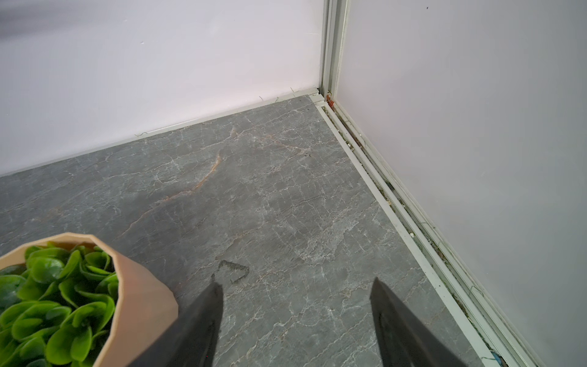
Let me know the depth of point (133,346). (Unit: mm) Use a full sentence.
In camera coordinates, point (133,346) has a depth of 143 mm.

What is the depth value of point (393,35) (mm)? Use a full sentence.
Point (393,35) has a depth from the camera of 313 mm.

Check whether the distance from the camera to point (264,40) exceeds 500 mm. Write 1 for yes and 0 for no.
0

Would you say point (510,113) is behind point (162,65), depth-wise, from the camera's view? Write 1 for yes and 0 for no.
0

Measure how far point (393,35) and point (162,65) are from each other. (Unit: mm) Use a full sentence.
Taking depth into account, point (393,35) and point (162,65) are 375 mm apart.

So how far away from us is point (496,279) in this picture (mm)? Use a full sentence.
The estimated depth of point (496,279) from the camera is 241 mm.

